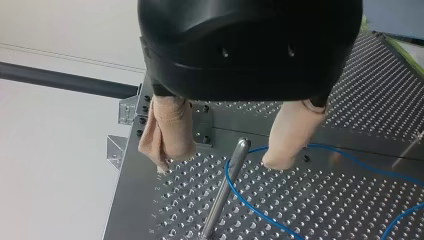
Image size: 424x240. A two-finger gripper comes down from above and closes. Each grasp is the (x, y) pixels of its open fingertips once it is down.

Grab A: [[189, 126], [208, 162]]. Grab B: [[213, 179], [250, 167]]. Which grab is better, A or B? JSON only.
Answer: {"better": "B", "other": "misses"}

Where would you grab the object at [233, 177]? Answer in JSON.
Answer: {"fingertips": [[214, 169], [250, 174]]}

